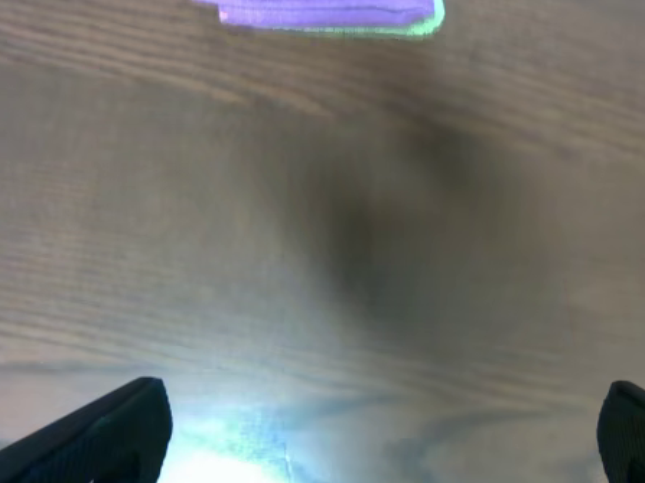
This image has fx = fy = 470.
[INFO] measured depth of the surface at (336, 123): 13 inches
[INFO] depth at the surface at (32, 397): 12 inches
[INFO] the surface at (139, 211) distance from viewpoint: 12 inches
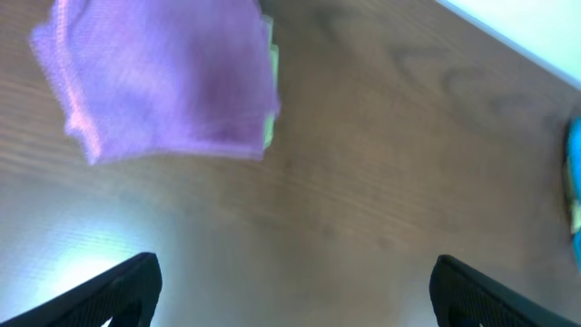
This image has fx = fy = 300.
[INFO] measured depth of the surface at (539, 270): 21 inches
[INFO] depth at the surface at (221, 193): 12 inches
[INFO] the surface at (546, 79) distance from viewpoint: 20 inches
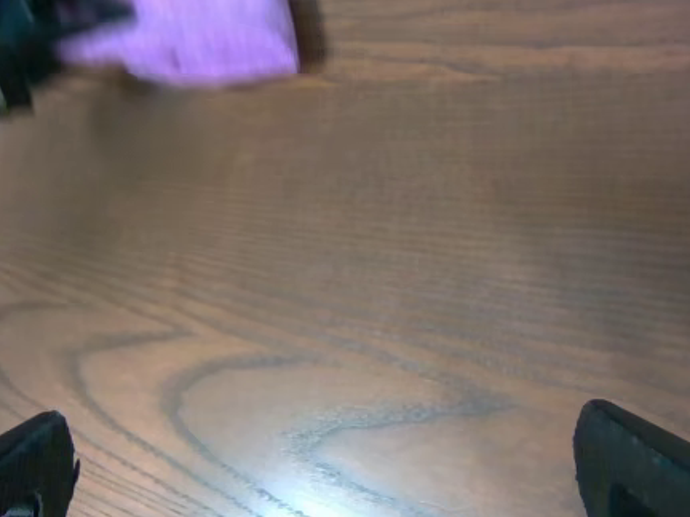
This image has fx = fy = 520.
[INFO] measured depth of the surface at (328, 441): 11 inches
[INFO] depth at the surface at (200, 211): 14 inches
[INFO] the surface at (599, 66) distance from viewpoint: 11 inches
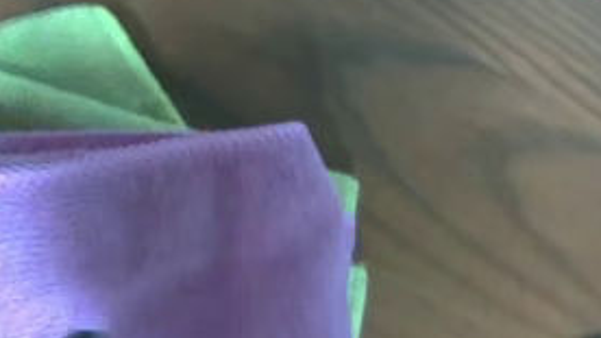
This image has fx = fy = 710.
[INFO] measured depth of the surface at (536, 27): 12 inches
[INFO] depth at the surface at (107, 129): 9 inches
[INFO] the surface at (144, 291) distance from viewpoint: 7 inches
